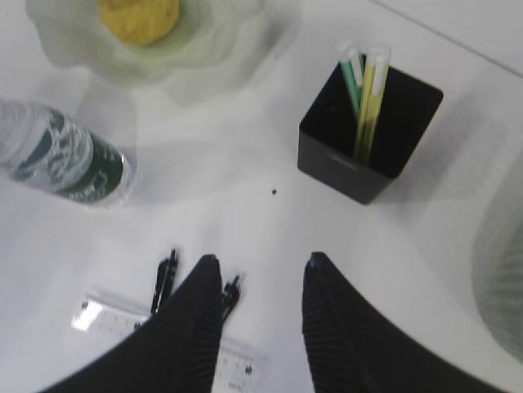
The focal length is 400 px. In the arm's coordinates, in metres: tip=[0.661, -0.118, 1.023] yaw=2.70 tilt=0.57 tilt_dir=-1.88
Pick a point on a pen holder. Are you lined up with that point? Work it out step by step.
Pen holder: at (338, 164)
Where the gripper would land: (276, 246)
Offset right in the image ~ 0.047 m
Offset up in the image ~ 0.060 m
Image right, in the arm's axes = (cos(yaw), sin(yaw)) = (cos(2.70), sin(2.70)) = (-0.904, 0.427)
Image up, in the arm's axes = (-sin(yaw), cos(yaw)) = (-0.427, -0.904)
Move = offset right * image right + offset up * image up = 0.047 * (-0.904, 0.427) + 0.060 * (-0.427, -0.904) = (-0.068, -0.034) m
Target = tip + move = (0.661, -0.118) + (-0.068, -0.034) = (0.593, -0.152) m
Distance to move = sqrt((-0.068)**2 + (-0.034)**2) = 0.076 m
Lined up (within 0.02 m)? 0.076 >= 0.02, so no
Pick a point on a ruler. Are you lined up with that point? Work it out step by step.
Ruler: at (102, 315)
Where the gripper would land: (276, 246)
Offset right in the image ~ -0.154 m
Offset up in the image ~ -0.058 m
Image right, in the arm's axes = (cos(yaw), sin(yaw)) = (cos(2.70), sin(2.70)) = (-0.904, 0.427)
Image up, in the arm's axes = (-sin(yaw), cos(yaw)) = (-0.427, -0.904)
Move = offset right * image right + offset up * image up = -0.154 * (-0.904, 0.427) + (-0.058) * (-0.427, -0.904) = (0.164, -0.013) m
Target = tip + move = (0.661, -0.118) + (0.164, -0.013) = (0.825, -0.131) m
Distance to move = sqrt(0.164**2 + (-0.013)**2) = 0.165 m
Lined up (within 0.02 m)? 0.165 >= 0.02, so no
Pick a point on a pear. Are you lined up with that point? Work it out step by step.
Pear: at (139, 18)
Where the gripper would land: (276, 246)
Offset right in the image ~ -0.123 m
Offset up in the image ~ 0.209 m
Image right, in the arm's axes = (cos(yaw), sin(yaw)) = (cos(2.70), sin(2.70)) = (-0.904, 0.427)
Image up, in the arm's axes = (-sin(yaw), cos(yaw)) = (-0.427, -0.904)
Move = offset right * image right + offset up * image up = -0.123 * (-0.904, 0.427) + 0.209 * (-0.427, -0.904) = (0.022, -0.241) m
Target = tip + move = (0.661, -0.118) + (0.022, -0.241) = (0.683, -0.359) m
Distance to move = sqrt(0.022**2 + (-0.241)**2) = 0.242 m
Lined up (within 0.02 m)? 0.242 >= 0.02, so no
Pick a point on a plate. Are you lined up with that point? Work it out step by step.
Plate: at (221, 49)
Where the gripper would land: (276, 246)
Offset right in the image ~ -0.055 m
Offset up in the image ~ 0.198 m
Image right, in the arm's axes = (cos(yaw), sin(yaw)) = (cos(2.70), sin(2.70)) = (-0.904, 0.427)
Image up, in the arm's axes = (-sin(yaw), cos(yaw)) = (-0.427, -0.904)
Move = offset right * image right + offset up * image up = -0.055 * (-0.904, 0.427) + 0.198 * (-0.427, -0.904) = (-0.035, -0.202) m
Target = tip + move = (0.661, -0.118) + (-0.035, -0.202) = (0.626, -0.320) m
Distance to move = sqrt((-0.035)**2 + (-0.202)**2) = 0.205 m
Lined up (within 0.02 m)? 0.205 >= 0.02, so no
